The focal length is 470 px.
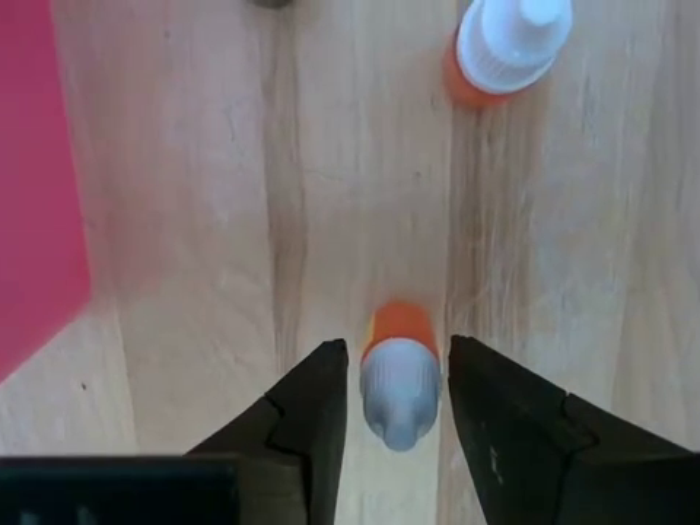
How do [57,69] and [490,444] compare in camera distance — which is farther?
[57,69]

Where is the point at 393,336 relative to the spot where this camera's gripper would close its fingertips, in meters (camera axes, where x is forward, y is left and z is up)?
(0.001, 0.000, 0.003)

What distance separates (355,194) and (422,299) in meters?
0.034

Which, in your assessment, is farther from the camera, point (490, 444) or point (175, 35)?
point (175, 35)

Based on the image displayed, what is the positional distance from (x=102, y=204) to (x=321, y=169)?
63mm

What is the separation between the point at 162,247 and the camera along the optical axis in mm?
134

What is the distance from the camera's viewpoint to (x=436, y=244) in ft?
0.416

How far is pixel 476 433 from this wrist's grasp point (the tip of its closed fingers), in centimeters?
2.8

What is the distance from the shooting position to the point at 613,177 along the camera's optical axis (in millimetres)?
118

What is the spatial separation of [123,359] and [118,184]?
0.054 m

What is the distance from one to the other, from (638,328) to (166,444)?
5.77 inches

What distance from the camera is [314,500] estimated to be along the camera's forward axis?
66 mm

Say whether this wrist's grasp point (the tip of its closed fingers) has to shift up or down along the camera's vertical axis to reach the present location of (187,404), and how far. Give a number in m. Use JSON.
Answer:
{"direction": "down", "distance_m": 0.025}

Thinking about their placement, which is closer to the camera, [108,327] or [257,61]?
[257,61]

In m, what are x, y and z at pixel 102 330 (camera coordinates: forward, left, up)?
(0.143, 0.076, -0.021)

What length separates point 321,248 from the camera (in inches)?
5.12

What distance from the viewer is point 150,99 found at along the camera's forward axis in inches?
4.84

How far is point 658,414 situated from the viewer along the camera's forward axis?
0.440 feet

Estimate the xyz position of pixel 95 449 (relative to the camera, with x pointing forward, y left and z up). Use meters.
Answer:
(0.156, 0.085, -0.063)

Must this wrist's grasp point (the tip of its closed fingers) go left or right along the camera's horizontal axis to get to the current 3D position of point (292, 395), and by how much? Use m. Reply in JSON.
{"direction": "left", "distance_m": 0.019}

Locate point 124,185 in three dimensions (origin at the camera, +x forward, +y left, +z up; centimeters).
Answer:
(13.0, 6.2, 2.1)

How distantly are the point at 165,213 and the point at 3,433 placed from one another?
0.333 ft

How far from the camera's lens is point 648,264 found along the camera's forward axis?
123mm

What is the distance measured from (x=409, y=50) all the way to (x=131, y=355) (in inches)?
4.66

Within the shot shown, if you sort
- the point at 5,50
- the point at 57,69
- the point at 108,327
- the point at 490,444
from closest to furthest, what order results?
the point at 490,444
the point at 5,50
the point at 57,69
the point at 108,327

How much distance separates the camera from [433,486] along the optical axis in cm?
14.8

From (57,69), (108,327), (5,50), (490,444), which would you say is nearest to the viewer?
(490,444)
